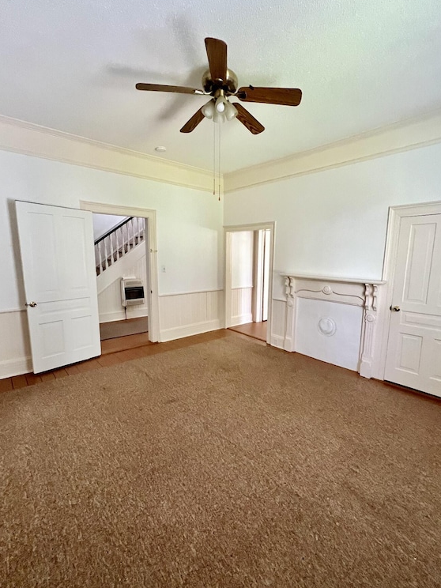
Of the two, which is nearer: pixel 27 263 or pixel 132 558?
pixel 132 558

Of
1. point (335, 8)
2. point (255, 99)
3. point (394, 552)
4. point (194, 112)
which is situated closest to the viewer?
point (394, 552)

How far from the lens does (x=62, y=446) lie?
7.02 ft

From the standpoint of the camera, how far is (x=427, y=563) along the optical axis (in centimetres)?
128

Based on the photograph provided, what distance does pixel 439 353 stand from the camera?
2.81 metres

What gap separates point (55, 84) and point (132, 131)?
975 millimetres

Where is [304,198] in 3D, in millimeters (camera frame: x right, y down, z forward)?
(1236, -1387, 3892)

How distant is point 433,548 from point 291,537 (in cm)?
75

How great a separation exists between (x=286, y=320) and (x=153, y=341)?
2.28m

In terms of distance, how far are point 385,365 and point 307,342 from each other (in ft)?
3.54

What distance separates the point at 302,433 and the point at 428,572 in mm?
1081

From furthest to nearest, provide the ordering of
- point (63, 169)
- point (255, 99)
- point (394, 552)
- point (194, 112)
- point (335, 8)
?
point (63, 169) > point (194, 112) > point (255, 99) > point (335, 8) > point (394, 552)

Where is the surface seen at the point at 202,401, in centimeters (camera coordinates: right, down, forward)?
(-18, 113, 277)

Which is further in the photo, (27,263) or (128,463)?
(27,263)

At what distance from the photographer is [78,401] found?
9.19ft

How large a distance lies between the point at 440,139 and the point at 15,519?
15.1 feet

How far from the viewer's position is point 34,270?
330cm

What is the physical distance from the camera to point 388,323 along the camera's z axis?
10.4 feet

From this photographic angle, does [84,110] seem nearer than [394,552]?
No

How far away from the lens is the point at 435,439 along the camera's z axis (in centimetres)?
218

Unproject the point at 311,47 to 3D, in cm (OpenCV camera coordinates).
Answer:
(65, -175, 191)

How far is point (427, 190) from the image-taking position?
2.79 metres

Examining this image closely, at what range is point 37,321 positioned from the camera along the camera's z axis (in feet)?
11.1
